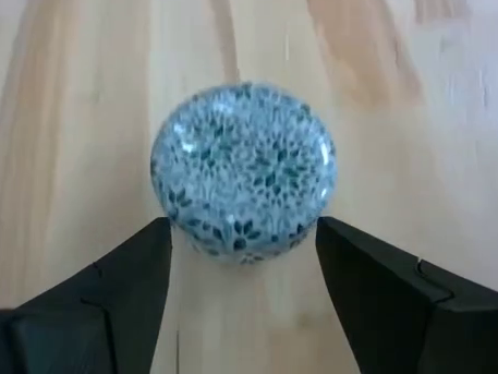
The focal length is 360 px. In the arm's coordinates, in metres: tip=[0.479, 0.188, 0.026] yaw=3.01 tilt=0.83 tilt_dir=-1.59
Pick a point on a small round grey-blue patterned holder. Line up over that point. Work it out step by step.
Small round grey-blue patterned holder: at (242, 167)
Spot straight below the gripper: (252, 238)
Gap right in the picture ~ -0.002 m
Gap up in the picture ~ 0.015 m
Picture right, in the arm's axes = (cos(yaw), sin(yaw)) = (cos(3.01), sin(3.01)) = (-0.991, 0.131)
Picture up, in the arm's axes = (-sin(yaw), cos(yaw)) = (-0.131, -0.991)
Move = gap right * picture right + gap up * picture up = -0.002 * (-0.991, 0.131) + 0.015 * (-0.131, -0.991) = (0.000, -0.015) m
Target = tip + move = (0.479, 0.188) + (0.000, -0.015) = (0.479, 0.173) m
Length of the move = sqrt(0.000**2 + (-0.015)**2) = 0.015 m
Lined up to begin with (within 0.02 m)? 0.015 < 0.02, so yes
